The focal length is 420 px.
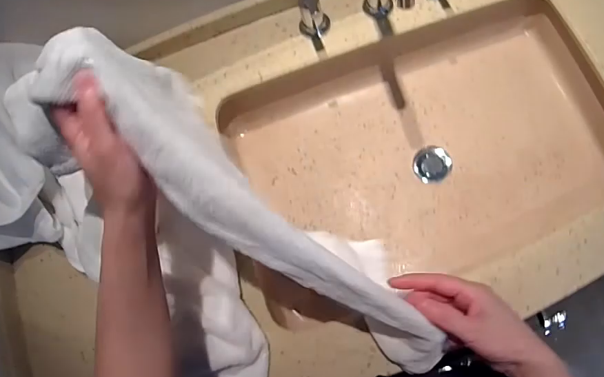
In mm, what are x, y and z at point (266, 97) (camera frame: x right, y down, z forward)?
(-63, -154, 713)

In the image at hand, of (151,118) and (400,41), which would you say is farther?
(400,41)

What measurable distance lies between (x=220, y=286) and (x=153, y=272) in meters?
0.167

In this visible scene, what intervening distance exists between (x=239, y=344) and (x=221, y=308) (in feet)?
0.157

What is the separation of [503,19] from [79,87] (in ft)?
2.264

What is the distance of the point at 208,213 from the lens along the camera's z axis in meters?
0.296

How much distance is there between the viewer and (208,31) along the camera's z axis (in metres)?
0.631

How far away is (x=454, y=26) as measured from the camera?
0.672 meters

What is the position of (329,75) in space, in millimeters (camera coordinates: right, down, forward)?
(46, -191, 697)

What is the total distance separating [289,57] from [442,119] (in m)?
0.267

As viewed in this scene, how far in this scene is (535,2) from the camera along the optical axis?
62.7 centimetres

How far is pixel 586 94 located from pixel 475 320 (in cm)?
52.5

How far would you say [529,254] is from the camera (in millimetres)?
472

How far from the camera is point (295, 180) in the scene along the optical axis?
677 mm

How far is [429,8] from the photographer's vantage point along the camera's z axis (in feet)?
1.914

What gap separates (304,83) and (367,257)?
12.99 inches

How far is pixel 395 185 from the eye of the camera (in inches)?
25.51

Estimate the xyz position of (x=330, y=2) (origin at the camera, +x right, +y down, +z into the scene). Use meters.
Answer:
(0.042, -0.289, 0.614)

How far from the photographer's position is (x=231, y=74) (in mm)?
622
